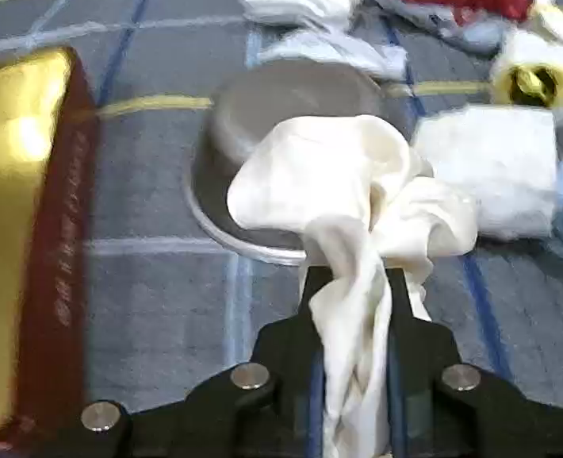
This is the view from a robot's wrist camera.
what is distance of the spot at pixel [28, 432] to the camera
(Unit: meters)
It's 0.140 m away.
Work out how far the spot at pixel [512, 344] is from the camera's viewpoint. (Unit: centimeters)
18.0 cm.
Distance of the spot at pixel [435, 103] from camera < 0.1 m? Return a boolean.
false
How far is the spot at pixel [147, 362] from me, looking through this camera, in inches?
That's 7.6 in.
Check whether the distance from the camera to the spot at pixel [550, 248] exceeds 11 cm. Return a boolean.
true
